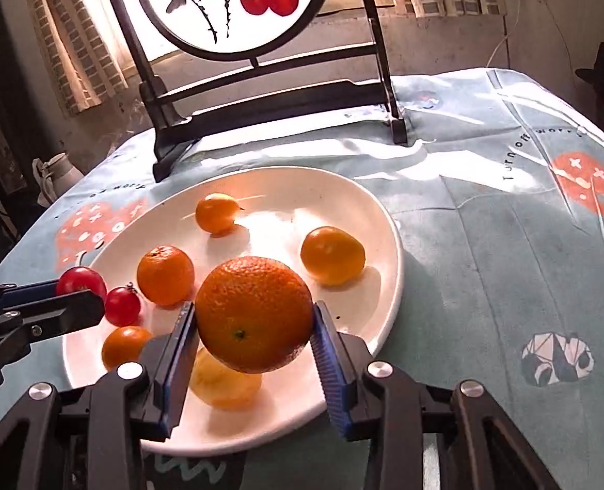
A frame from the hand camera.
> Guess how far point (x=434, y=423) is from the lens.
The estimated depth of point (x=434, y=423) from the camera is 69 mm.
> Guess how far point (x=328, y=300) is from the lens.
The estimated depth of point (x=328, y=300) from the camera is 202 mm.
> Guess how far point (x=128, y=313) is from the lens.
The estimated depth of point (x=128, y=313) from the camera is 208 mm.
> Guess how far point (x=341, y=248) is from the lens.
The estimated depth of point (x=341, y=248) from the camera is 193 mm.
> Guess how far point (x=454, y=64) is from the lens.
The estimated depth of point (x=454, y=64) from the camera is 832 mm.
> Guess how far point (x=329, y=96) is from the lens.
The estimated depth of point (x=329, y=96) from the camera is 399 mm.
